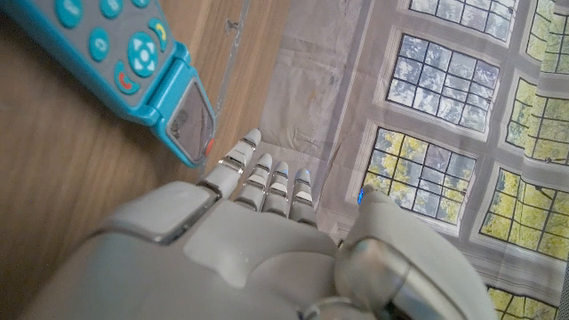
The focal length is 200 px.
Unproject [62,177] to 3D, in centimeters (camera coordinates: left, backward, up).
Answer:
(10.6, -9.3, -0.4)

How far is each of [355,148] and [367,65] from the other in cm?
20.1

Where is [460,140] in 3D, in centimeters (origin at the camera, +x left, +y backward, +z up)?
(-43.9, -50.5, 6.2)

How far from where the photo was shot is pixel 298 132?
1.655 ft

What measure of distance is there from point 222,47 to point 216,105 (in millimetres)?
59

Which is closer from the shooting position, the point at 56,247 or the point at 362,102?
the point at 56,247

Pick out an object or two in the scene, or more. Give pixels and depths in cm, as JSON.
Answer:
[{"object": "remote", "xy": [124, 67], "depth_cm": 9.1}]

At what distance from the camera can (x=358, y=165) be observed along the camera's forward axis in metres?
0.493

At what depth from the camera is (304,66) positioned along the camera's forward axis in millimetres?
514

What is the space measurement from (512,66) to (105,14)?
823 millimetres

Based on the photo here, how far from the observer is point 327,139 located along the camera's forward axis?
0.498m

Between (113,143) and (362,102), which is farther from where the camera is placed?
(362,102)

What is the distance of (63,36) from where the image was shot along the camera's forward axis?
0.067 meters

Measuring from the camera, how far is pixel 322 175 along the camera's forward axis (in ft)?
1.621

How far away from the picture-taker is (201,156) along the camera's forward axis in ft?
0.566

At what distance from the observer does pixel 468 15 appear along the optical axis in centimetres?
51.4

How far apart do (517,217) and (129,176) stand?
2.764 ft

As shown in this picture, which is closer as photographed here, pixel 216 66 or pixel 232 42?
pixel 216 66
